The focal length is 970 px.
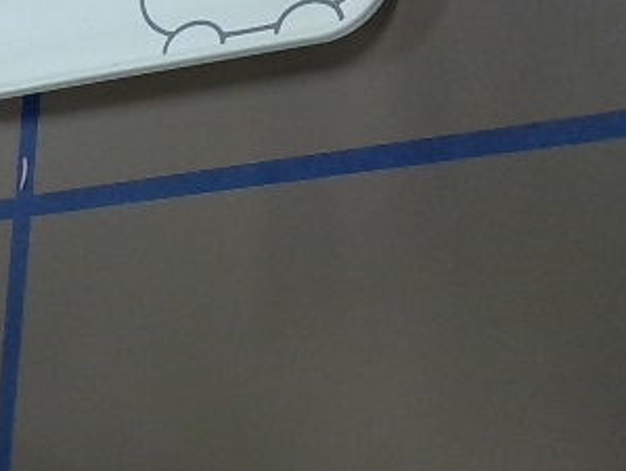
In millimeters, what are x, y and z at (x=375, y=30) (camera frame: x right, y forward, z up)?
(25, 384, 83)

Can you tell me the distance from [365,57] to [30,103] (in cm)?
17.2

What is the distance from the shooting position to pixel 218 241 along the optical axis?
15.71 inches

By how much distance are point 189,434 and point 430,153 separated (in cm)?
14.4

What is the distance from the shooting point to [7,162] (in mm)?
460

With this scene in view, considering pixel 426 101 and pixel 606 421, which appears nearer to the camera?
pixel 606 421

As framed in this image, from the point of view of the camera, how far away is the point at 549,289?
33.5cm

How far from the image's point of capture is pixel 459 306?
348mm

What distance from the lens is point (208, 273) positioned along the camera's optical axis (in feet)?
1.31

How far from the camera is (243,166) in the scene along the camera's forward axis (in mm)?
400

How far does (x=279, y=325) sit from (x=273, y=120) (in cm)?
8.4

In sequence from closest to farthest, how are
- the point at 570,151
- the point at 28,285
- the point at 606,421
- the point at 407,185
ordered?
the point at 606,421 < the point at 570,151 < the point at 407,185 < the point at 28,285

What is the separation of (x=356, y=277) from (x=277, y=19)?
116 millimetres

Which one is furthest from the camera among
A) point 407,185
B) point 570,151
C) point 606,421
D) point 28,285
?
point 28,285

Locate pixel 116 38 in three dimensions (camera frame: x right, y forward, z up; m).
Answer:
(-0.090, 0.441, 0.090)

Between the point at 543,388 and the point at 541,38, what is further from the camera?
the point at 541,38

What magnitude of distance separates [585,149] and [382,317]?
3.78 inches

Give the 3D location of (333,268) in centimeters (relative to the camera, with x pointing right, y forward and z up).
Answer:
(0.8, 37.3, -1.3)

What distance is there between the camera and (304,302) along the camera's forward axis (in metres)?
0.38

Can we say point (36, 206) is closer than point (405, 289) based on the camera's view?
No

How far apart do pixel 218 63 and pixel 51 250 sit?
0.367ft

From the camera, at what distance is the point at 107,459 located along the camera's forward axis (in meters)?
0.40

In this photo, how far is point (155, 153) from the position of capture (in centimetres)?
42.1
